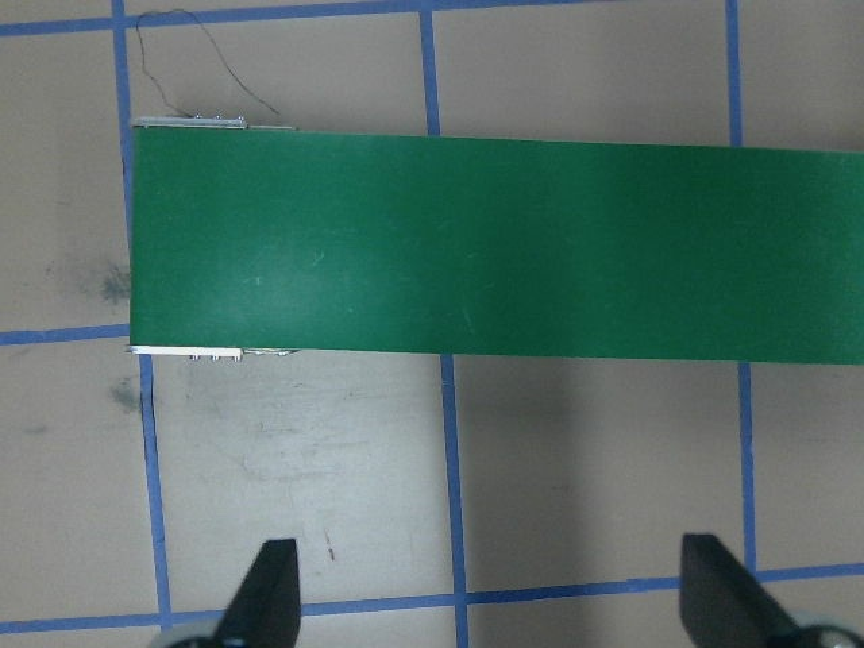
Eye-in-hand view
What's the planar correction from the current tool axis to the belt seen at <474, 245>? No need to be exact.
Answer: 1 cm right, then 8 cm up
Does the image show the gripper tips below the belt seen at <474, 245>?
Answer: yes
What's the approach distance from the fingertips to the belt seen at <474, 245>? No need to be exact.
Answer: 28 cm
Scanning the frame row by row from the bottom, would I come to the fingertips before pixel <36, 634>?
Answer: no
